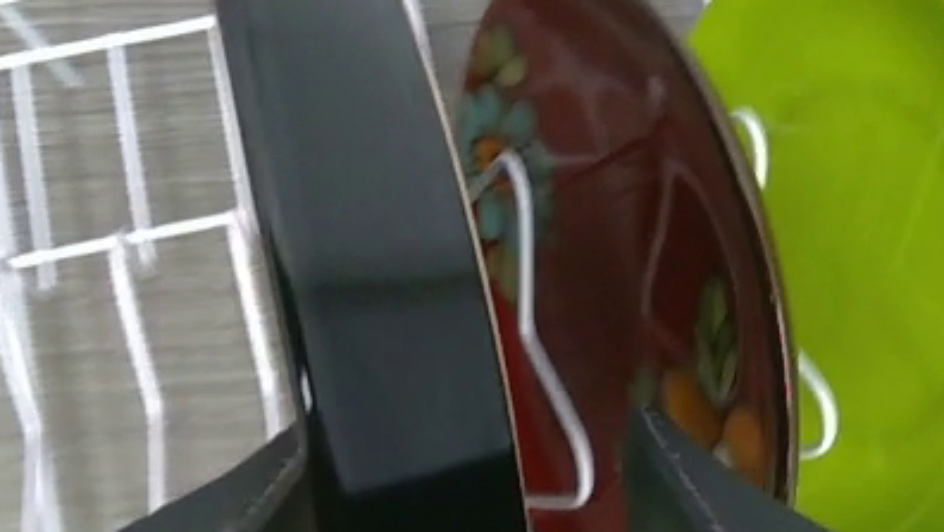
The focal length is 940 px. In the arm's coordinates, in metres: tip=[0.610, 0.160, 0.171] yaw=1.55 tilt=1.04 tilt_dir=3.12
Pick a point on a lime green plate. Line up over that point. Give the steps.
Lime green plate: at (904, 244)
Spot straight below the gripper: (484, 426)
Gap right in the image: about 0.092 m
Gap up in the image: about 0.044 m
Image right, in the arm's axes = (cos(yaw), sin(yaw)) = (cos(1.55), sin(1.55)) = (0.021, 1.000)
Image up, in the arm's axes = (-sin(yaw), cos(yaw)) = (-1.000, 0.021)
Move = gap right * image right + gap up * image up = 0.092 * (0.021, 1.000) + 0.044 * (-1.000, 0.021) = (-0.042, 0.093) m
New position = tip + move = (0.610, 0.160) + (-0.042, 0.093) = (0.568, 0.253) m
Distance to move = sqrt((-0.042)^2 + 0.093^2) = 0.102 m
Lined up before moving (within 0.02 m)? 0.102 >= 0.02, so no
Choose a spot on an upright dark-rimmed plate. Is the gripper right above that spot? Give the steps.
Upright dark-rimmed plate: at (368, 411)
Spot straight below the gripper: (484, 426)
Gap right in the image: about -0.010 m
Gap up in the image: about -0.002 m
Image right, in the arm's axes = (cos(yaw), sin(yaw)) = (cos(1.55), sin(1.55)) = (0.021, 1.000)
Image up, in the arm's axes = (-sin(yaw), cos(yaw)) = (-1.000, 0.021)
Move = gap right * image right + gap up * image up = -0.010 * (0.021, 1.000) + (-0.002) * (-1.000, 0.021) = (0.002, -0.010) m
New position = tip + move = (0.610, 0.160) + (0.002, -0.010) = (0.612, 0.150) m
Distance to move = sqrt(0.002^2 + (-0.010)^2) = 0.010 m
Lined up (within 0.02 m)? 0.010 < 0.02, so yes
